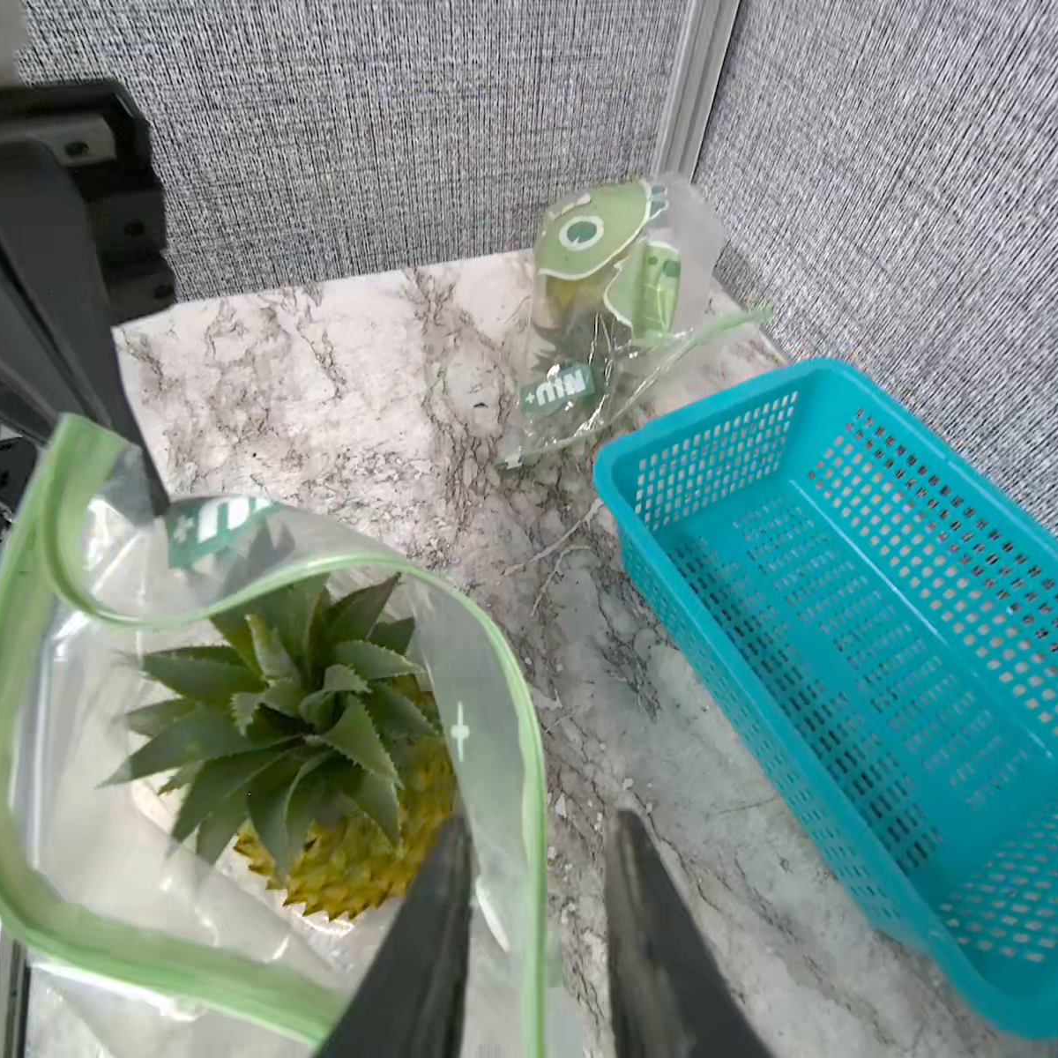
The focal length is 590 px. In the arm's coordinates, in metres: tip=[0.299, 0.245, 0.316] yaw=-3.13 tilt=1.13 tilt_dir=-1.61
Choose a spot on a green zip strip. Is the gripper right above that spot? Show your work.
Green zip strip: at (35, 582)
Going straight down, the gripper lands at: (486, 966)
Gap right in the image ≈ -0.120 m
Gap up in the image ≈ 0.055 m
Image right, in the arm's axes = (cos(yaw), sin(yaw)) = (cos(-3.13), sin(-3.13)) = (-1.000, -0.012)
Image up, in the arm's axes = (-sin(yaw), cos(yaw)) = (0.012, -1.000)
Move = gap right × image right + gap up × image up = -0.120 × (-1.000, -0.012) + 0.055 × (0.012, -1.000) = (0.121, -0.054) m
Target = tip + move = (0.299, 0.245) + (0.121, -0.054) = (0.420, 0.191) m
Distance to move = √(0.121² + (-0.054)²) = 0.133 m
Lined up (within 0.02 m)? 0.133 ≥ 0.02, so no
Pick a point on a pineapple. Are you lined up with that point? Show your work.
Pineapple: at (300, 747)
Going straight down, the gripper lands at: (486, 966)
Gap right in the image ≈ -0.073 m
Gap up in the image ≈ 0.048 m
Image right, in the arm's axes = (cos(yaw), sin(yaw)) = (cos(-3.13), sin(-3.13)) = (-1.000, -0.012)
Image up, in the arm's axes = (-sin(yaw), cos(yaw)) = (0.012, -1.000)
Move = gap right × image right + gap up × image up = -0.073 × (-1.000, -0.012) + 0.048 × (0.012, -1.000) = (0.074, -0.047) m
Target = tip + move = (0.299, 0.245) + (0.074, -0.047) = (0.373, 0.198) m
Distance to move = √(0.074² + (-0.047)²) = 0.088 m
Lined up (within 0.02 m)? 0.088 ≥ 0.02, so no
